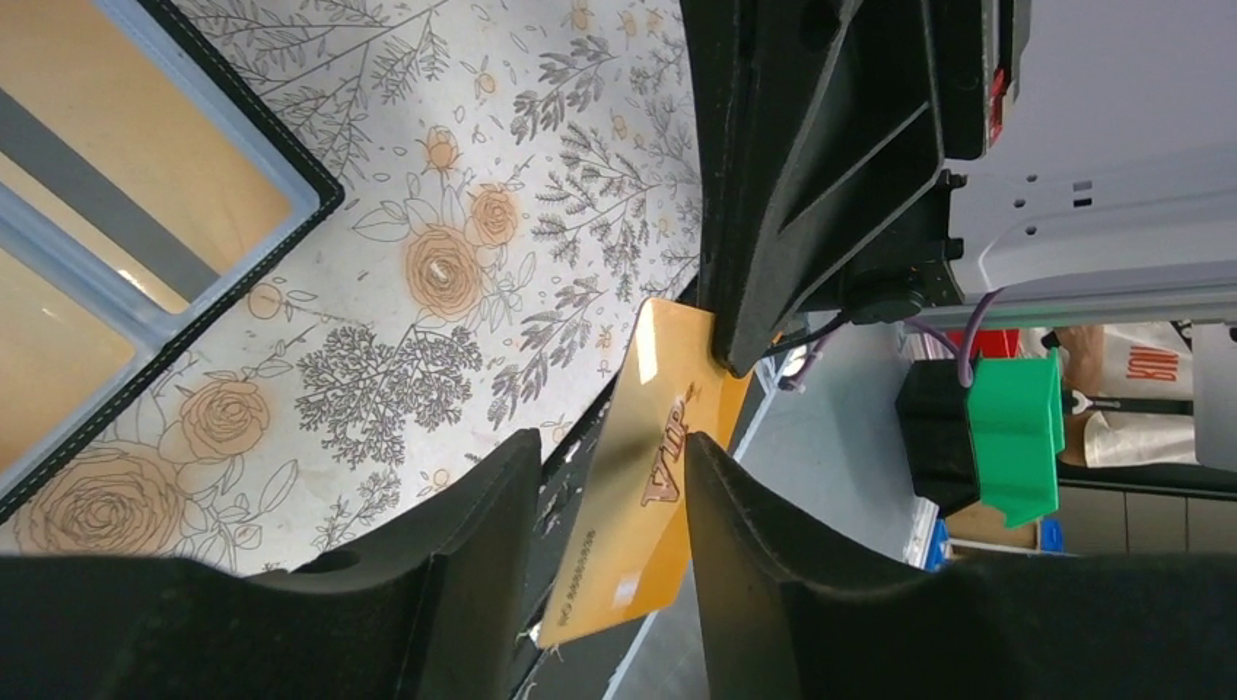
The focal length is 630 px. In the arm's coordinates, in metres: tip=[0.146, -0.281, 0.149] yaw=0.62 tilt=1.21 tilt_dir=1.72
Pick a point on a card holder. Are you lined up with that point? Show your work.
Card holder: pixel (165, 190)
Where the gripper would land, going straight down: (612, 435)
Offset right in the image ~ -0.063 m
Offset up in the image ~ 0.074 m
Image right, in the arm's axes = (cos(yaw), sin(yaw)) = (cos(0.62), sin(0.62)) = (0.814, 0.581)
Image up, in the arm's axes = (-sin(yaw), cos(yaw)) = (-0.581, 0.814)
Move = offset right * image right + offset up * image up = -0.063 * (0.814, 0.581) + 0.074 * (-0.581, 0.814) = (-0.094, 0.024) m
Target = tip + move = (0.146, -0.281) + (-0.094, 0.024) = (0.052, -0.257) m
Distance to move = sqrt((-0.094)**2 + 0.024**2) = 0.097 m
Lined up (within 0.02 m)? 0.097 >= 0.02, so no
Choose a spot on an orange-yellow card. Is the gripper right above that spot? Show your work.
Orange-yellow card: pixel (676, 400)
Where the gripper would land, going straight down: (612, 435)
Offset right in the image ~ 0.012 m
Offset up in the image ~ 0.008 m
Image right, in the arm's axes = (cos(yaw), sin(yaw)) = (cos(0.62), sin(0.62)) = (0.814, 0.581)
Image up, in the arm's axes = (-sin(yaw), cos(yaw)) = (-0.581, 0.814)
Move = offset right * image right + offset up * image up = 0.012 * (0.814, 0.581) + 0.008 * (-0.581, 0.814) = (0.005, 0.013) m
Target = tip + move = (0.146, -0.281) + (0.005, 0.013) = (0.151, -0.268) m
Distance to move = sqrt(0.005**2 + 0.013**2) = 0.014 m
Lined up (within 0.02 m)? 0.014 < 0.02, so yes
